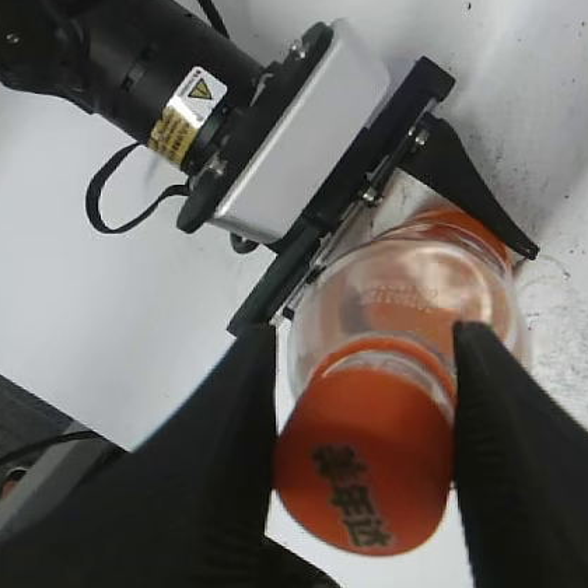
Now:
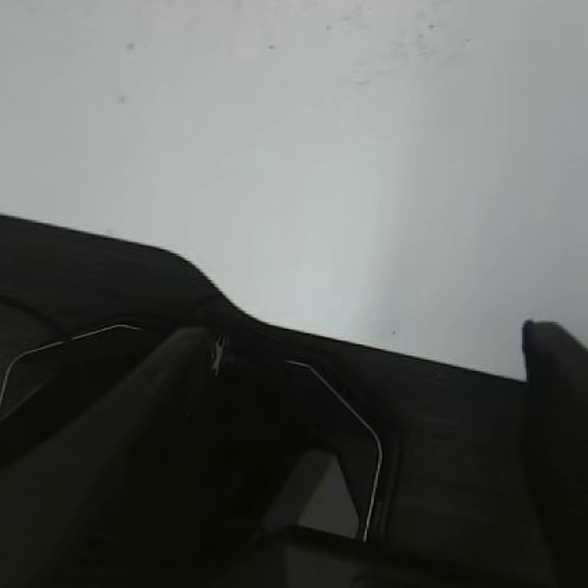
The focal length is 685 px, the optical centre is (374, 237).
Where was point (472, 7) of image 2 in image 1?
out of view
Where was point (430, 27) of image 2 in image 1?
out of view
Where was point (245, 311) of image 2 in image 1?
out of view
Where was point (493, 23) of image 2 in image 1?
out of view
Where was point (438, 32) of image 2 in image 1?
out of view
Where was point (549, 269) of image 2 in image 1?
out of view
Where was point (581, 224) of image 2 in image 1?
out of view
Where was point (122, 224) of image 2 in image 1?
[301, 539]
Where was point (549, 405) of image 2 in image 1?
on the gripper
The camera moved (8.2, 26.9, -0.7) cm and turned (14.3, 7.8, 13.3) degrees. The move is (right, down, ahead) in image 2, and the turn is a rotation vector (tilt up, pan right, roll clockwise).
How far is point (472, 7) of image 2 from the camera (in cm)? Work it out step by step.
In image 1: out of view, so can't triangulate
Depth by eye ≈ 32.3 cm
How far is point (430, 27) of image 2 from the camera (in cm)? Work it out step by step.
In image 1: out of view, so can't triangulate
Depth by eye ≈ 32.3 cm
